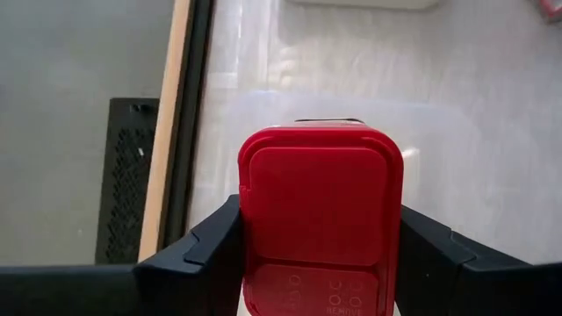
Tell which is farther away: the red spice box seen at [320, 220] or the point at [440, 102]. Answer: The point at [440, 102] is the farther one.
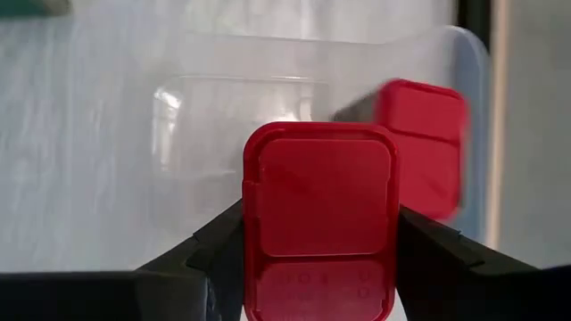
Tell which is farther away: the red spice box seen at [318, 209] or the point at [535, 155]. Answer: The point at [535, 155] is the farther one.
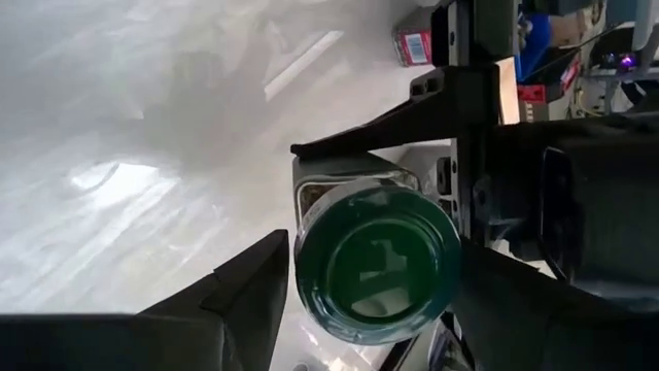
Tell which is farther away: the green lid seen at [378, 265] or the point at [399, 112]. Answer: The point at [399, 112] is the farther one.
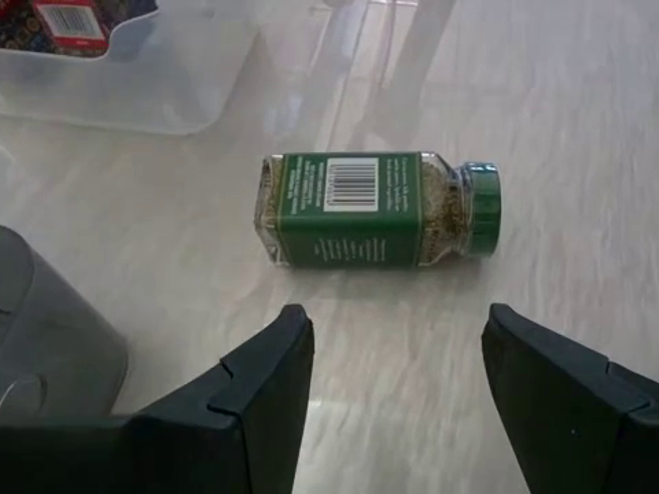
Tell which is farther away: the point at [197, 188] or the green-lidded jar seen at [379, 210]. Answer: The point at [197, 188] is the farther one.
